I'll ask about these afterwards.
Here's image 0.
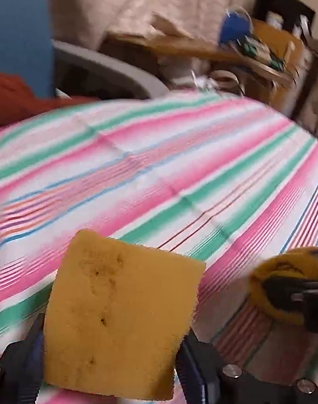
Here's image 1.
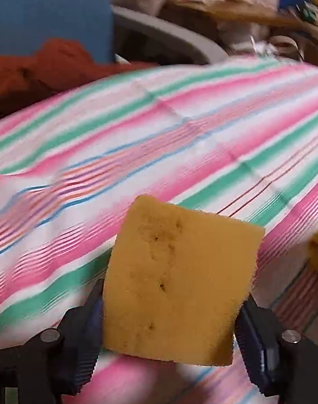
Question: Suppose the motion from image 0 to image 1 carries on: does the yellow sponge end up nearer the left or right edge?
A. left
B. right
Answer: B

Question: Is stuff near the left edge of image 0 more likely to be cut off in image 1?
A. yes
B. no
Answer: B

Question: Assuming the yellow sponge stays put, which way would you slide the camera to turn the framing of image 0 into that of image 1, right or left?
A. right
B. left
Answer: B

